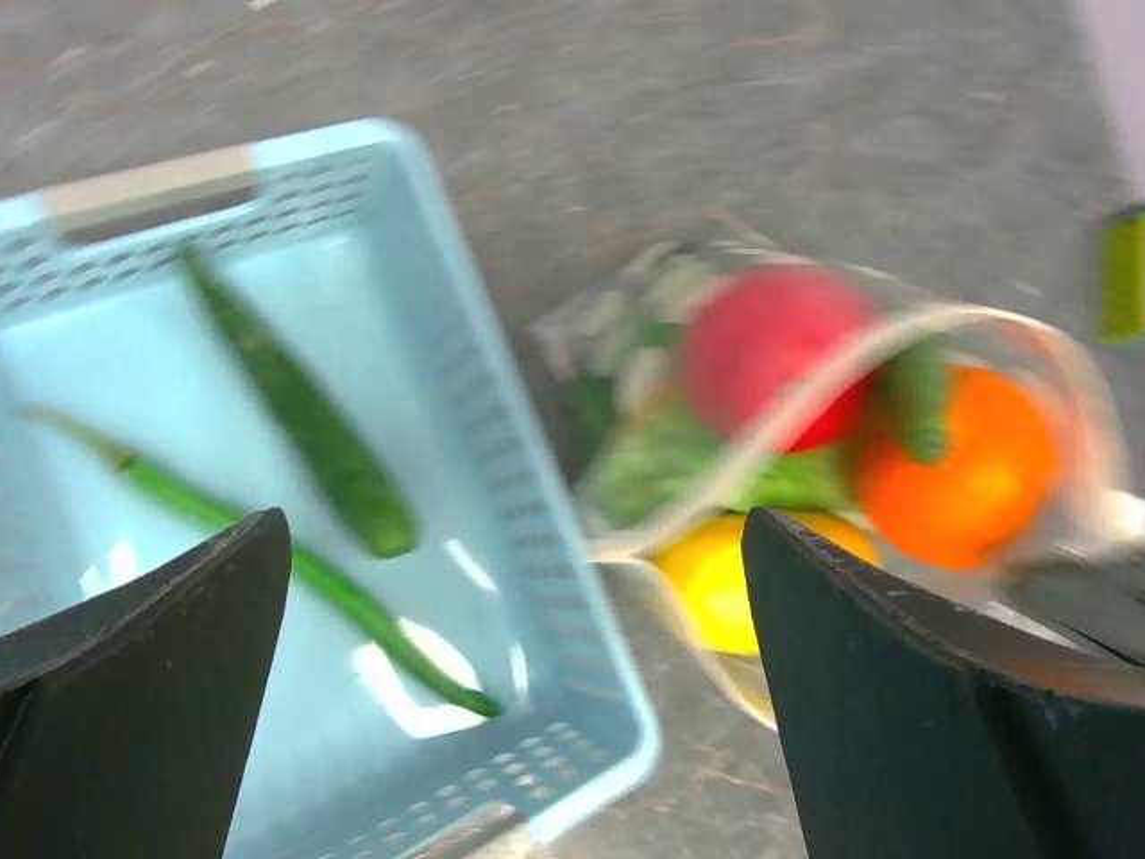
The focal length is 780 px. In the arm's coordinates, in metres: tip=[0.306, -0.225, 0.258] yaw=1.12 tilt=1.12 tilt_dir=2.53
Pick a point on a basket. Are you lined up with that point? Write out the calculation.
Basket: pixel (11, 299)
Going straight down, the gripper lands at: (362, 572)
Gap right in the image ≈ -0.152 m
Gap up in the image ≈ 0.110 m
Image right, in the arm's axes = (cos(yaw), sin(yaw)) = (cos(1.12), sin(1.12)) = (0.436, 0.900)
Image up, in the arm's axes = (-sin(yaw), cos(yaw)) = (-0.900, 0.436)
Move = gap right * image right + gap up * image up = -0.152 * (0.436, 0.900) + 0.110 * (-0.900, 0.436) = (-0.165, -0.089) m
Target = tip + move = (0.306, -0.225) + (-0.165, -0.089) = (0.141, -0.314) m
Distance to move = sqrt((-0.165)^2 + (-0.089)^2) = 0.187 m
Lined up (within 0.02 m)? 0.187 >= 0.02, so no
